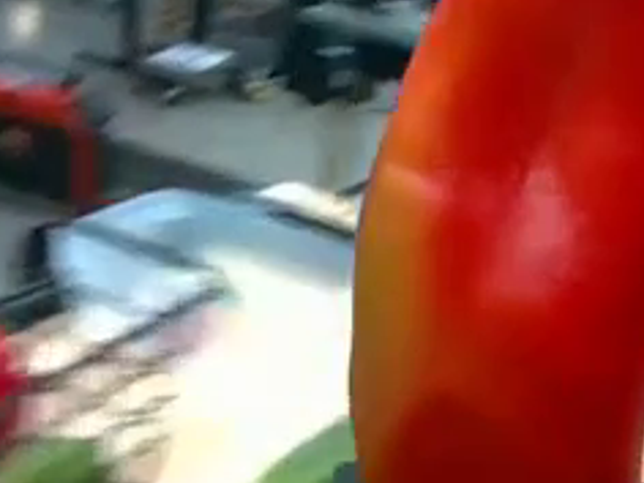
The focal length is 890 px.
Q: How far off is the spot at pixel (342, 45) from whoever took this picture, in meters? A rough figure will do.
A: ~1.10 m
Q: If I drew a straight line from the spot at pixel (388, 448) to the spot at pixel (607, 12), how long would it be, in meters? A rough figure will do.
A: ~0.04 m
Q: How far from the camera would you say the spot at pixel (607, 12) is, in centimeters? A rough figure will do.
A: ~7 cm
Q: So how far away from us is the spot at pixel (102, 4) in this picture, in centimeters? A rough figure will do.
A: ~541 cm
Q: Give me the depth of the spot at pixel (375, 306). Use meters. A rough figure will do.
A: ~0.08 m
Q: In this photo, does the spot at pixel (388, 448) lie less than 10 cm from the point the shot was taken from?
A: yep
